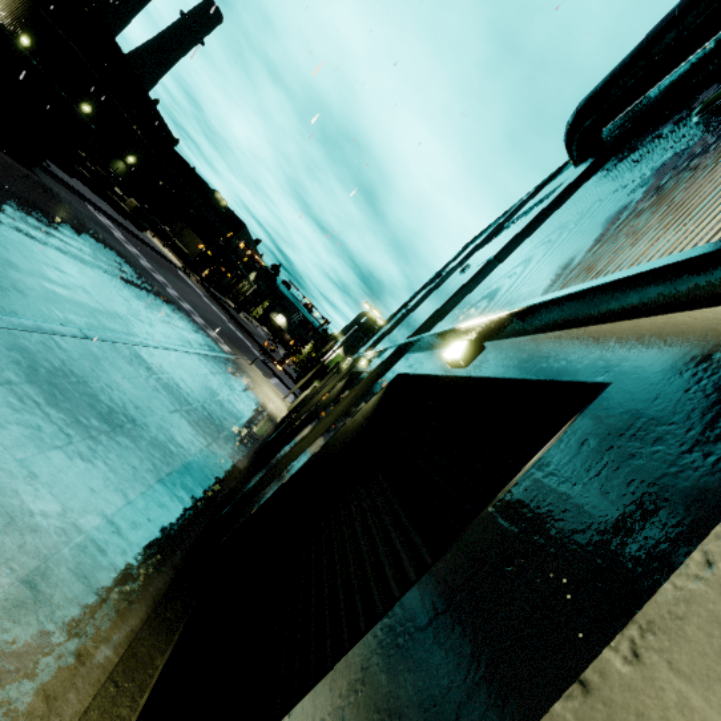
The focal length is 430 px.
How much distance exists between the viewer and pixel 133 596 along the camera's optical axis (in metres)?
5.12

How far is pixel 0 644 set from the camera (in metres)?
3.52

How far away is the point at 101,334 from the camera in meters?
11.0

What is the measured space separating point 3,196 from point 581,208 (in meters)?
17.9

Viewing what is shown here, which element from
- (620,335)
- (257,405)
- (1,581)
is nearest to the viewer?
(620,335)

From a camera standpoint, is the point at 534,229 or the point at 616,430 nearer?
the point at 616,430

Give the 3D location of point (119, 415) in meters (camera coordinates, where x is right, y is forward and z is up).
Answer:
(-4.80, 8.39, -1.09)

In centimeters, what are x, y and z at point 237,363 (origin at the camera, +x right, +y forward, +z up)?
(-804, 2768, -19)

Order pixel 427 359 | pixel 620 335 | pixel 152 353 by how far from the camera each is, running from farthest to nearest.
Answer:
pixel 152 353 > pixel 427 359 > pixel 620 335

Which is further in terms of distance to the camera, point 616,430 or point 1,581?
point 1,581

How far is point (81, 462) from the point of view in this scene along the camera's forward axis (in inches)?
247

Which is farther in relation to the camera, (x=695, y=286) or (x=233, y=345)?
(x=233, y=345)

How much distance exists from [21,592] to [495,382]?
15.6ft

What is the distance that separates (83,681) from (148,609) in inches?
51.5

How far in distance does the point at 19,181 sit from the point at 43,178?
6301 millimetres

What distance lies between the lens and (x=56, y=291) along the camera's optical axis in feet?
38.0

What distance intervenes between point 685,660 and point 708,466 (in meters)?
0.73

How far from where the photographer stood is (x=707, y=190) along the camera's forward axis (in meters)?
3.02

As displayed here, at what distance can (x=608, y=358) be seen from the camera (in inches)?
84.8

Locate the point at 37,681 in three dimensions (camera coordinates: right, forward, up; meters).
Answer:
(-2.69, 3.54, -2.68)

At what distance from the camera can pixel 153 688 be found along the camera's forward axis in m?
4.45

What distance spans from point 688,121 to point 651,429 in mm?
6158

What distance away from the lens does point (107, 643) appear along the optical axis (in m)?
4.34
